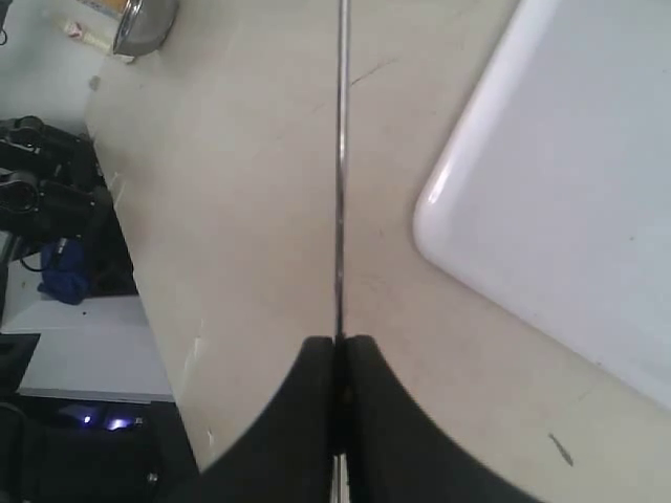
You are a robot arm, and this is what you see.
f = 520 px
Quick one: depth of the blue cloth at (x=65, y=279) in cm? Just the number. 120.5
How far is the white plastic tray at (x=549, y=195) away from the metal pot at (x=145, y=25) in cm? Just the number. 109.0
